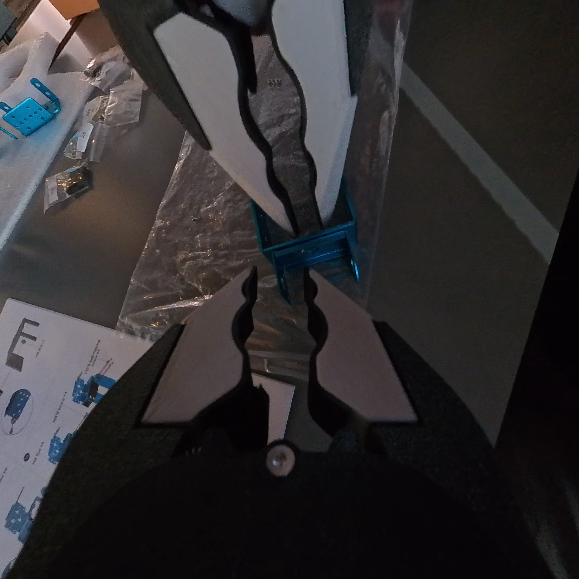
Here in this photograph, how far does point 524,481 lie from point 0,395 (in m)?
0.427

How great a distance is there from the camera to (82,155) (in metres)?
0.266

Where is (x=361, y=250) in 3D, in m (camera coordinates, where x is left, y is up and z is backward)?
(-0.044, 0.024, -0.158)

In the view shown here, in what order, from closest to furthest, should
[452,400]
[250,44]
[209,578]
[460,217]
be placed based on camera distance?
[209,578]
[452,400]
[250,44]
[460,217]

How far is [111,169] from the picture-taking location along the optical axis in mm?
249

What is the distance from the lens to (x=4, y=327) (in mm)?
225

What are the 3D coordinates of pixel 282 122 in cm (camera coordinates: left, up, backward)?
(0.6, 13.2, -20.5)

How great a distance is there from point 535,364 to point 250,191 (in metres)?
0.159

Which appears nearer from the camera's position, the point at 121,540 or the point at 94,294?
the point at 121,540

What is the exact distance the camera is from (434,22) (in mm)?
193

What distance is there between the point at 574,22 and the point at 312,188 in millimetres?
199

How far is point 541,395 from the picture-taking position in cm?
11.6

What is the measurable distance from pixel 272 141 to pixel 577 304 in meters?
0.208

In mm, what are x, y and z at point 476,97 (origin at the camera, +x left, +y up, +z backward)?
(-118, 122, -167)

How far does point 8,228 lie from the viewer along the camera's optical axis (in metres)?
0.264

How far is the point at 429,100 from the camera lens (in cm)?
17.6

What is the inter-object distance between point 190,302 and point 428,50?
9.68 inches

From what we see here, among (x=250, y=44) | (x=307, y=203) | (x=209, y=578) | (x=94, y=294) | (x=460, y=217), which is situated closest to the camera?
(x=209, y=578)

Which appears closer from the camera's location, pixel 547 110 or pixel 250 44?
pixel 250 44

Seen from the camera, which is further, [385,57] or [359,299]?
[385,57]

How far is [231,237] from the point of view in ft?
0.612

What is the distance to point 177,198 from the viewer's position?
21.3cm

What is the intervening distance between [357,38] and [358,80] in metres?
0.012
